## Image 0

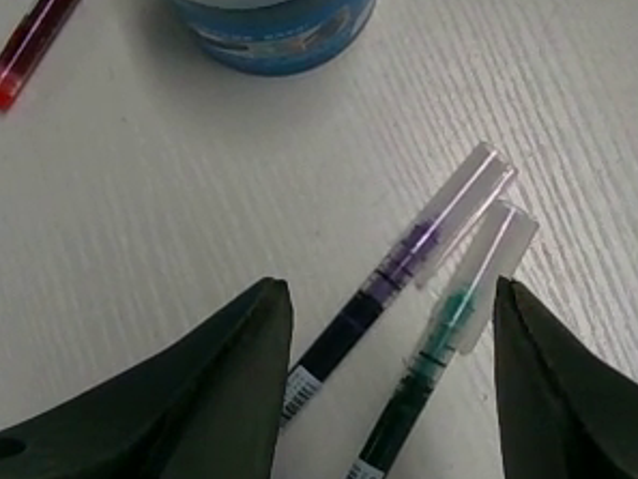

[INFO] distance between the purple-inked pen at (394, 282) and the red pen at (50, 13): 13.2 centimetres
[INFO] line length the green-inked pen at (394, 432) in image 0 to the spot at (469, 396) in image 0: 2.4 centimetres
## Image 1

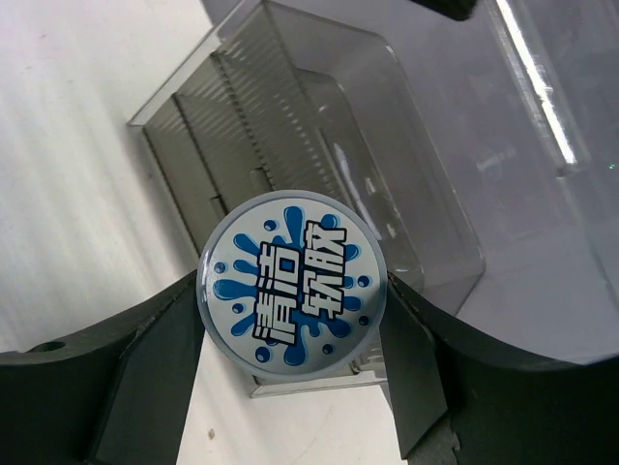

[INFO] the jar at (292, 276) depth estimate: 12.5 centimetres
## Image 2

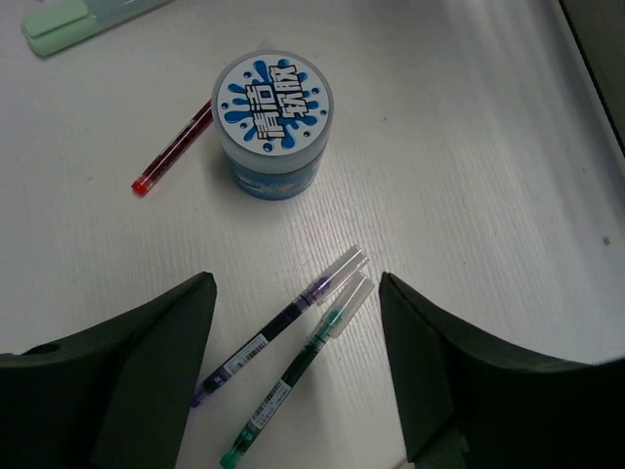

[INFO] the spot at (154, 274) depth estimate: 24.3 centimetres
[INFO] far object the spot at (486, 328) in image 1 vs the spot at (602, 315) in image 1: the spot at (486, 328) in image 1
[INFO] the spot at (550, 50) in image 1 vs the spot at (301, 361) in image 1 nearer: the spot at (301, 361) in image 1
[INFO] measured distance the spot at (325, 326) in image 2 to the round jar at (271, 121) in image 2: 12.9 centimetres
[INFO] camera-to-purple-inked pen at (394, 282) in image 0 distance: 24.3 centimetres
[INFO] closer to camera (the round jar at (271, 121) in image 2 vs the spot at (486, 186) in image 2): the round jar at (271, 121) in image 2
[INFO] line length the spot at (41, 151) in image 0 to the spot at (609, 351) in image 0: 17.9 centimetres
